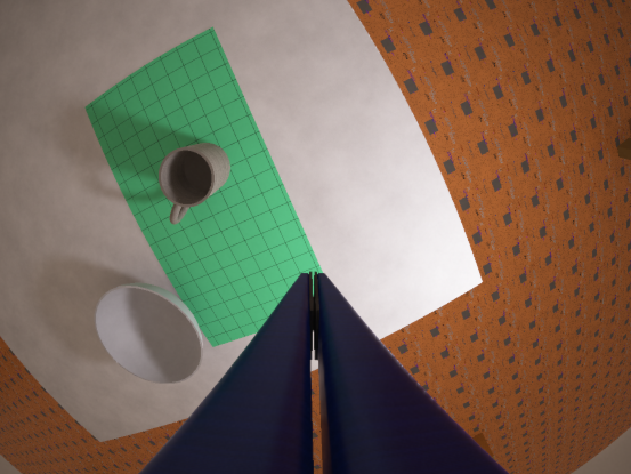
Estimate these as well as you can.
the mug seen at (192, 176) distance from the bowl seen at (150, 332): 28 cm
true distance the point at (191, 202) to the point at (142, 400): 47 cm
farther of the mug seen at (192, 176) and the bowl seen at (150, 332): the bowl
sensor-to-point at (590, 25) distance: 93 cm
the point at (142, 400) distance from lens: 55 cm
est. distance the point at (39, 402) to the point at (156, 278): 230 cm
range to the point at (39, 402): 154 cm
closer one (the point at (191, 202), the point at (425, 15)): the point at (191, 202)
